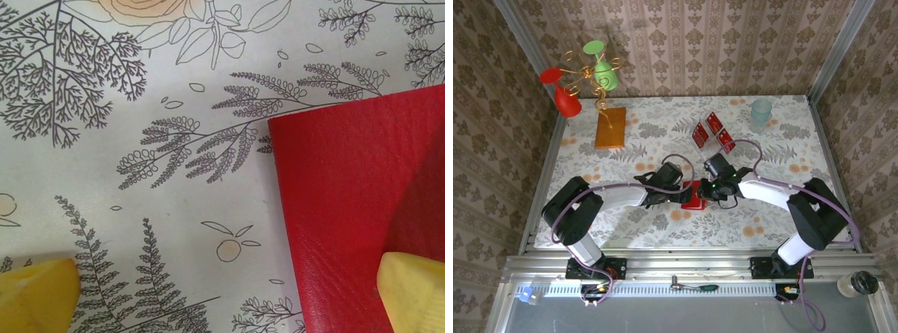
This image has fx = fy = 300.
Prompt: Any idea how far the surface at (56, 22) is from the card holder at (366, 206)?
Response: 4.7 inches

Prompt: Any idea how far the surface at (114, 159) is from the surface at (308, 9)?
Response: 3.6 inches

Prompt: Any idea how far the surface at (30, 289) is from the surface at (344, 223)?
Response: 3.7 inches

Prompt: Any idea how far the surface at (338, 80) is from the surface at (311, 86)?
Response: 0.5 inches

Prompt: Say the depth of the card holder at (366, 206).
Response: 3.9 inches

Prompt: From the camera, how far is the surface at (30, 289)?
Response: 2.9 inches

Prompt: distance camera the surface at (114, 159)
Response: 3.9 inches

